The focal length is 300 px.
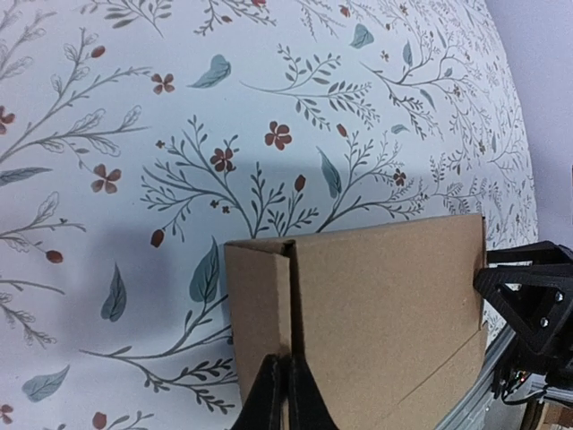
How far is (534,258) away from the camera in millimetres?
180

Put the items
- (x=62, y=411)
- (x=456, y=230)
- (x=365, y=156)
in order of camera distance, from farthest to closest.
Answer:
(x=365, y=156) > (x=456, y=230) > (x=62, y=411)

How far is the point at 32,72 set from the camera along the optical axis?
101 mm

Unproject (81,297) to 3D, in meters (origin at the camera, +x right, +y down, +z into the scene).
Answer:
(-0.090, 0.039, 0.112)

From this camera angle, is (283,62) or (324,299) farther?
(283,62)

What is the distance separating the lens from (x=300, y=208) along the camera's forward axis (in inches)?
6.74

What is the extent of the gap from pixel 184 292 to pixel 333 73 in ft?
0.533

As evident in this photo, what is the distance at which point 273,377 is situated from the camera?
77 mm

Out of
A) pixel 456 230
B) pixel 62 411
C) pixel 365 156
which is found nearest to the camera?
pixel 62 411

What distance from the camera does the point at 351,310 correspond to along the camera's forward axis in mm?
107

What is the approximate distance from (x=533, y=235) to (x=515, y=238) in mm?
129

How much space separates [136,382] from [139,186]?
95mm

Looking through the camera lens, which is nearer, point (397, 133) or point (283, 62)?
point (283, 62)

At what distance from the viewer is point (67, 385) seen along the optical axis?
0.103m

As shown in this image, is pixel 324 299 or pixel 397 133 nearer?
pixel 324 299

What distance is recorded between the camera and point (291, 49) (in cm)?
17.4

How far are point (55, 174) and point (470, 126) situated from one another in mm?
371

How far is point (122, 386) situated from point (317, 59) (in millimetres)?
220

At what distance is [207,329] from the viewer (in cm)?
14.1

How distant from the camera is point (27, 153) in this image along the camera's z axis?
0.333ft

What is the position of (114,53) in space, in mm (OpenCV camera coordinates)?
(-84, -78, 122)

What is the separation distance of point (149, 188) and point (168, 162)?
15mm

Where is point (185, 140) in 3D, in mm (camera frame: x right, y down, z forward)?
(-47, -34, 140)
